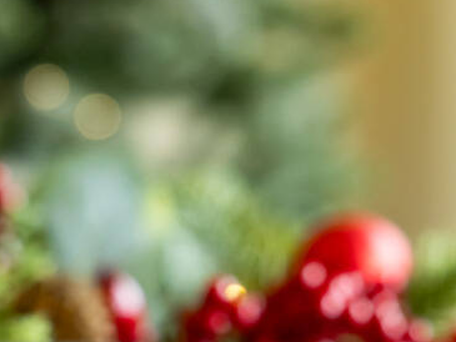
Q: What's the camera's distance to the pine cone at pixel (70,308)?
A: Maybe 0.800 m.
